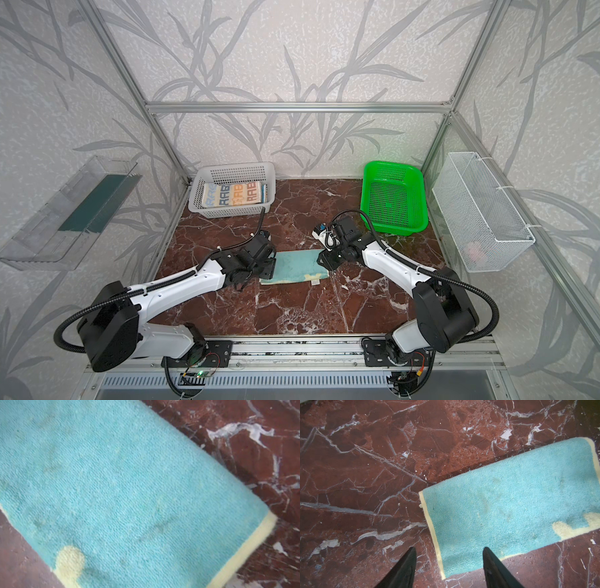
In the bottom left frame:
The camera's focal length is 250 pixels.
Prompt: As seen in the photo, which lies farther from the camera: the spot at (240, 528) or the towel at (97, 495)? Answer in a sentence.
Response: Between the spot at (240, 528) and the towel at (97, 495), the greater distance from the camera belongs to the towel at (97, 495).

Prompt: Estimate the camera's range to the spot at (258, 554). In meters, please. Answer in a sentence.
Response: The distance between the lens and the spot at (258, 554) is 0.167 meters.

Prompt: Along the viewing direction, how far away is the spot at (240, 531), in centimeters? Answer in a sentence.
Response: Along the camera's viewing axis, the spot at (240, 531) is 14.5 centimeters out.

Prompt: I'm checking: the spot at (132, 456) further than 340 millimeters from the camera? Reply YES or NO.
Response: NO

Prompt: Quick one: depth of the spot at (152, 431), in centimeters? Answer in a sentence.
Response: Along the camera's viewing axis, the spot at (152, 431) is 16.6 centimeters out.

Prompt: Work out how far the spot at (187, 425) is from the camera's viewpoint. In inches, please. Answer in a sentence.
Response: The estimated depth of the spot at (187, 425) from the camera is 7.2 inches.

